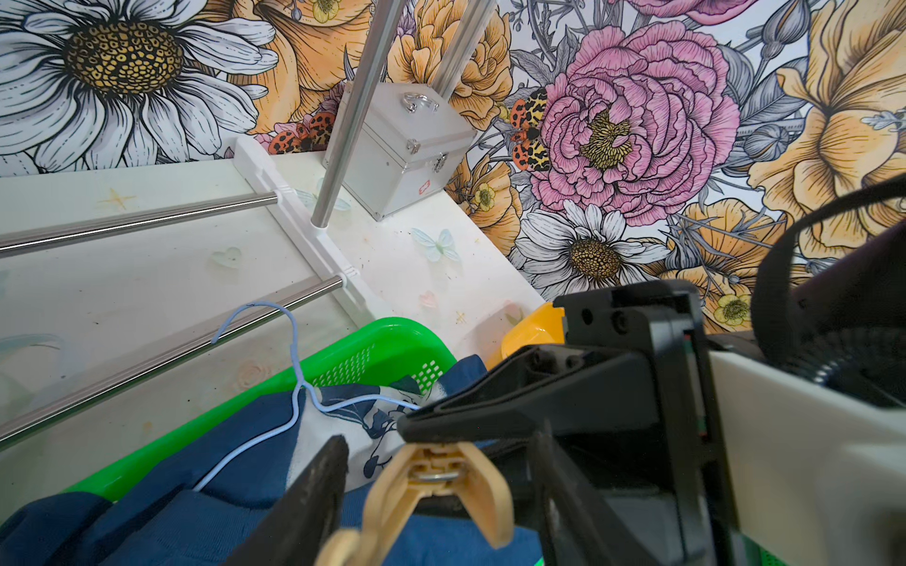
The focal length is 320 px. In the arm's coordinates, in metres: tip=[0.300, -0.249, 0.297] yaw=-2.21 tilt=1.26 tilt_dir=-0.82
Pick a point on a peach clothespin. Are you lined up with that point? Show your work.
Peach clothespin: at (437, 473)
Where the gripper would land if lowered vertically: (431, 460)
Gap right in the image ~ 0.002 m
Gap up in the image ~ -0.003 m
Image right, in the arm's axes = (cos(yaw), sin(yaw)) = (cos(-2.21), sin(-2.21)) = (-0.597, -0.803)
Image up, in the arm's axes = (-sin(yaw), cos(yaw)) = (0.803, -0.597)
Move = gap right * image right + gap up * image up = 0.002 * (-0.597, -0.803) + (-0.003) * (0.803, -0.597) = (-0.004, 0.000) m
Goal = tip + move = (0.300, -0.249) + (-0.004, 0.000) = (0.296, -0.249) m
Distance to move = sqrt((-0.004)**2 + 0.000**2) = 0.004 m
Lined up (within 0.02 m)? 0.004 < 0.02, so yes
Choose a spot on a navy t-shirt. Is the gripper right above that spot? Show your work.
Navy t-shirt: at (221, 519)
Where the gripper would land if lowered vertically: (431, 460)
Gap right in the image ~ -0.052 m
Gap up in the image ~ 0.000 m
Image right, in the arm's axes = (cos(yaw), sin(yaw)) = (cos(-2.21), sin(-2.21)) = (-0.597, -0.803)
Image up, in the arm's axes = (-sin(yaw), cos(yaw)) = (0.803, -0.597)
Move = gap right * image right + gap up * image up = -0.052 * (-0.597, -0.803) + 0.000 * (0.803, -0.597) = (0.031, 0.042) m
Goal = tip + move = (0.300, -0.249) + (0.031, 0.042) = (0.331, -0.207) m
Distance to move = sqrt(0.031**2 + 0.042**2) = 0.052 m
Lined up (within 0.02 m)? 0.052 >= 0.02, so no
